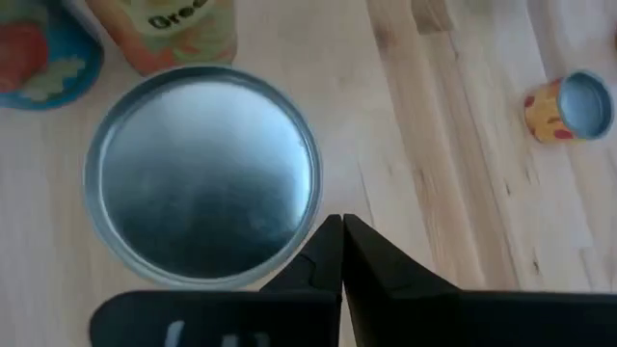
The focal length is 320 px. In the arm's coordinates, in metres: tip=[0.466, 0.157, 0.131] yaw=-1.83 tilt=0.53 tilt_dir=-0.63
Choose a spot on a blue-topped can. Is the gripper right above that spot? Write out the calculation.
Blue-topped can: pixel (50, 52)
Spot straight below the gripper: (287, 222)
Error right in the picture ~ -0.125 m
Error up in the picture ~ 0.080 m
Picture right, in the arm's axes = (cos(yaw), sin(yaw)) = (cos(-1.83), sin(-1.83)) = (-0.256, -0.967)
Picture up, in the arm's axes = (-sin(yaw), cos(yaw)) = (0.967, -0.256)
Move = error right * picture right + error up * picture up = -0.125 * (-0.256, -0.967) + 0.080 * (0.967, -0.256) = (0.109, 0.100) m
New position = tip + move = (0.466, 0.157) + (0.109, 0.100) = (0.575, 0.257) m
Length of the move = sqrt(0.109**2 + 0.100**2) = 0.148 m
Lined up (within 0.02 m)? 0.148 >= 0.02, so no
